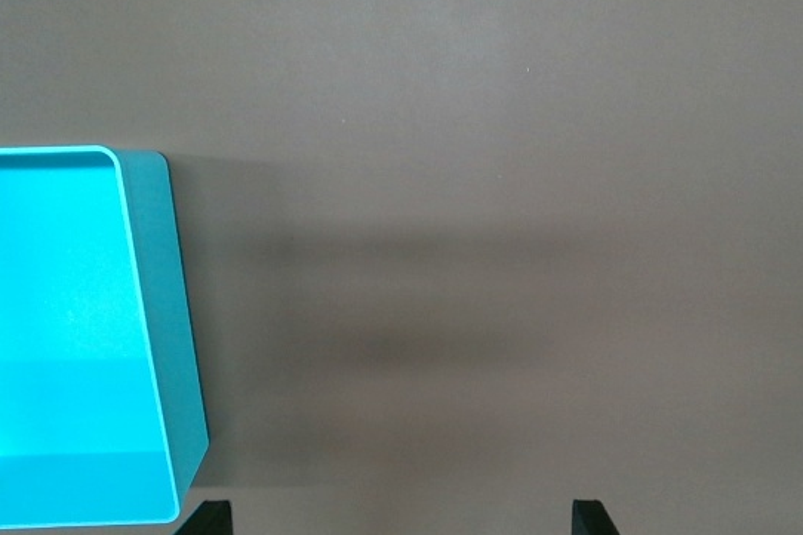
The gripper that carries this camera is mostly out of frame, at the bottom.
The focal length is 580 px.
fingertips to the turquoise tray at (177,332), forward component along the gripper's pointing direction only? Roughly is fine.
It's 0.35m.

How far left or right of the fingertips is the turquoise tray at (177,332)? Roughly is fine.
About 0.22m left.

